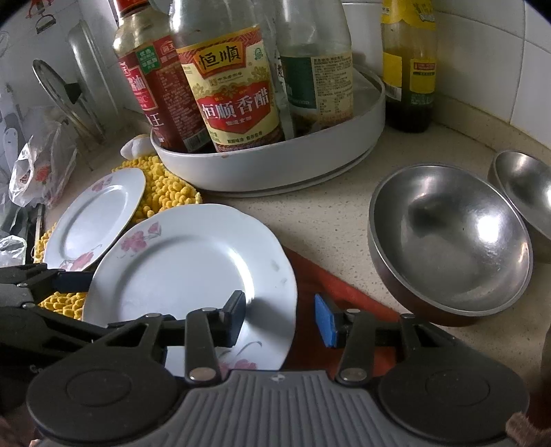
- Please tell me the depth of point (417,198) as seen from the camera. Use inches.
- Approx. 6 in.
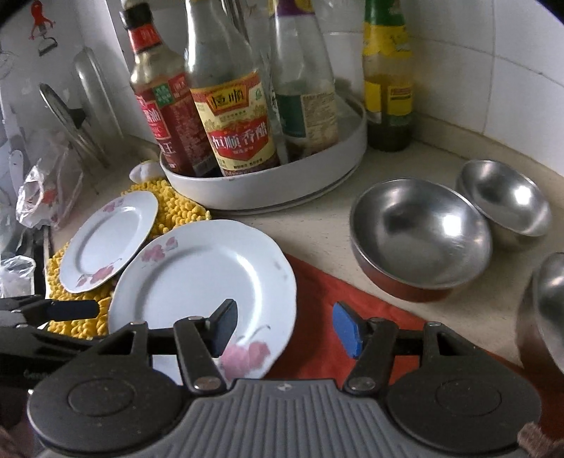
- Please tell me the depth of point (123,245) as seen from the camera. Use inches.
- Approx. 11 in.
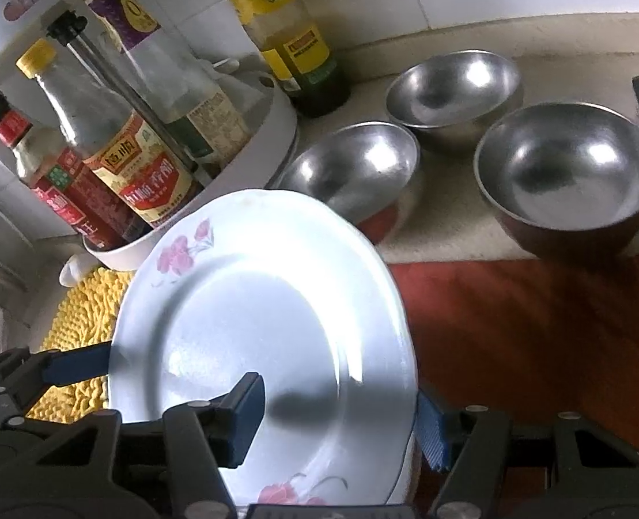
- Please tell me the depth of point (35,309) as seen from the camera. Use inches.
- Approx. 22 in.
